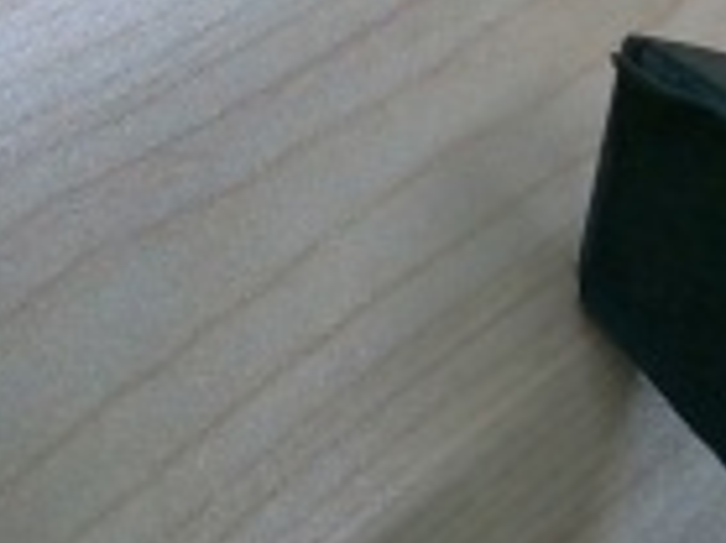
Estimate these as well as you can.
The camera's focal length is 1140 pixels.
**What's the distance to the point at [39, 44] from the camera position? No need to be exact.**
11 cm

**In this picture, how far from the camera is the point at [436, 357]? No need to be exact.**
11 cm

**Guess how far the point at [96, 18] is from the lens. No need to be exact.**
11 cm

